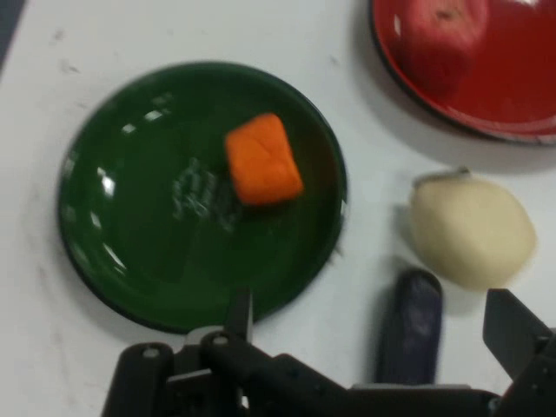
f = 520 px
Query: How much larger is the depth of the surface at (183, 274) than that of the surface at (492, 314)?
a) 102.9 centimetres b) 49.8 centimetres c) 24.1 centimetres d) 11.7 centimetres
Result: c
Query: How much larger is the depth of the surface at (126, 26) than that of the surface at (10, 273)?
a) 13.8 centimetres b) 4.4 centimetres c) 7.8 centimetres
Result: c
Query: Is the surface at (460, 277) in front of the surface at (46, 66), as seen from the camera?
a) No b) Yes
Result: b
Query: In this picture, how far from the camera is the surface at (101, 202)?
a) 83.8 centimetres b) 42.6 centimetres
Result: b
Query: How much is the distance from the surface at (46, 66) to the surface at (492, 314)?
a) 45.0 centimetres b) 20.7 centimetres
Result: a
